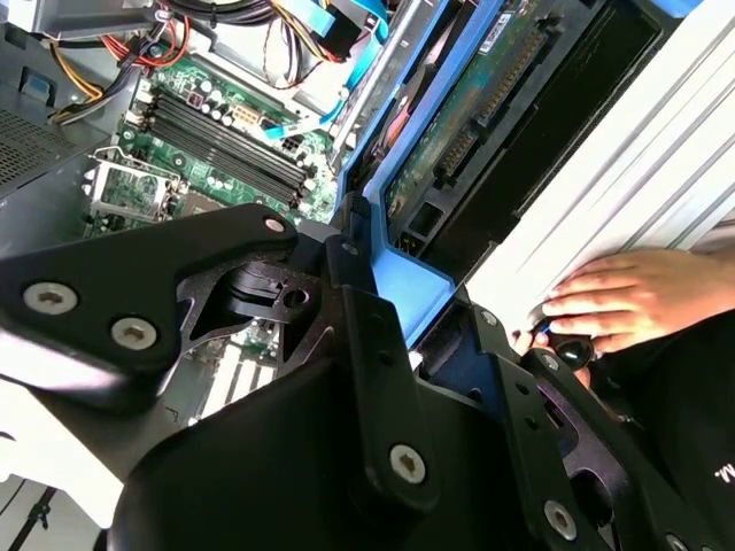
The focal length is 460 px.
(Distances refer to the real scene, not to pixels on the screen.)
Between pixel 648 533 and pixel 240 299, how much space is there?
0.093 metres

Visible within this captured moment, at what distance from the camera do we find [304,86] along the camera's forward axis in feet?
1.190

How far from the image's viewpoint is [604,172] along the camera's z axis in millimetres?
412

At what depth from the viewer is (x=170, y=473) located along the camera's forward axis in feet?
0.182

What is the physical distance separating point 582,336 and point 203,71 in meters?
0.420

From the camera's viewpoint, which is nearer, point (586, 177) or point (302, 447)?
point (302, 447)

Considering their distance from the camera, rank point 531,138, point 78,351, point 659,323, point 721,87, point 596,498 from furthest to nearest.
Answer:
point 659,323 → point 721,87 → point 531,138 → point 596,498 → point 78,351

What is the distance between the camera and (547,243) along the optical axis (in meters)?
0.449

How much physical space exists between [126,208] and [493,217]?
1.191ft

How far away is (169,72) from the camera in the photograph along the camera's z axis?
0.347 m

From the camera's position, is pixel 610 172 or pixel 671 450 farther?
pixel 671 450

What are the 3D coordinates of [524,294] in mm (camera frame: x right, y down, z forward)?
(167, 22, 480)

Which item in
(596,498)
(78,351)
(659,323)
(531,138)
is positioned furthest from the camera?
(659,323)

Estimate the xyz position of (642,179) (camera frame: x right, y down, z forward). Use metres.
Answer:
(0.255, -0.086, 0.415)

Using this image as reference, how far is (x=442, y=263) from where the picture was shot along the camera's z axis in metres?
0.143

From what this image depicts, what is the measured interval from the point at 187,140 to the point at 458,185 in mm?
303

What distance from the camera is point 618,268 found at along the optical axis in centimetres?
43.6

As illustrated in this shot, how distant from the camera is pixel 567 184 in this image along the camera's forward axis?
16.45 inches

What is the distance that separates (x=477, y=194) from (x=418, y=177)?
0.069 feet

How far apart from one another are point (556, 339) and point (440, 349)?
37.2cm

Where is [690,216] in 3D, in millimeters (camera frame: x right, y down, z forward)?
(313, -55, 432)

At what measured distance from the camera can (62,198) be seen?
34.5cm

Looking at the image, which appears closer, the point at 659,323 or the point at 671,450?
the point at 659,323
